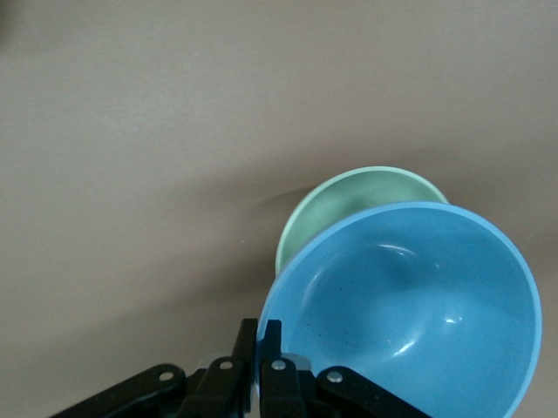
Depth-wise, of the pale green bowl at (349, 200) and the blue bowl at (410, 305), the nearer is the blue bowl.
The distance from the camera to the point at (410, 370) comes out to 18.0 cm.
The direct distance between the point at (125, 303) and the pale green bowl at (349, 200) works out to 19.6 cm.
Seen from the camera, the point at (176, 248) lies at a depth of 26.9 cm.
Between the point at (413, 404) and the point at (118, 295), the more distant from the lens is the point at (118, 295).
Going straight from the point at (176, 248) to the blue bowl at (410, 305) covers 17.7 cm.
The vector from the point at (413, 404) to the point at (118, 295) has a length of 22.5 cm.
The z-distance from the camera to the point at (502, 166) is 29.3 cm.
